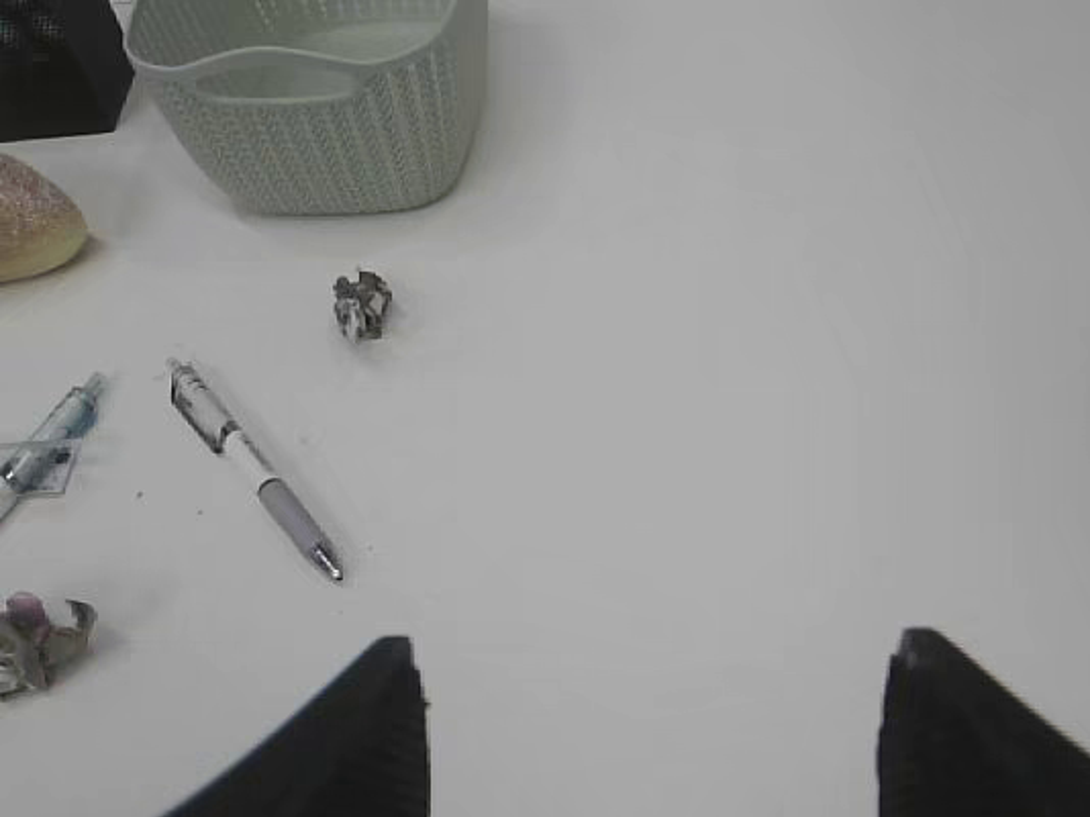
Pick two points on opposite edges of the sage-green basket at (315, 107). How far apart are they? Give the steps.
Physical span ≈ 14.7 cm
Opposite edges: (162, 107), (480, 107)
Span in the image = 480 - 162 = 318 px
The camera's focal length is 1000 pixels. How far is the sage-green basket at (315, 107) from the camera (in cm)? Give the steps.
Depth = focal length · physical span / span in the image = 1000 · 14.7 / 318 = 46.2 cm
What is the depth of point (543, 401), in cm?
43.8
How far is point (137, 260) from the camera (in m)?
0.504
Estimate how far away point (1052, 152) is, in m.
0.523
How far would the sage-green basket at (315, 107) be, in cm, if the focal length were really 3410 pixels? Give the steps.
Depth = focal length · physical span / span in the image = 3410 · 14.7 / 318 = 157.6 cm
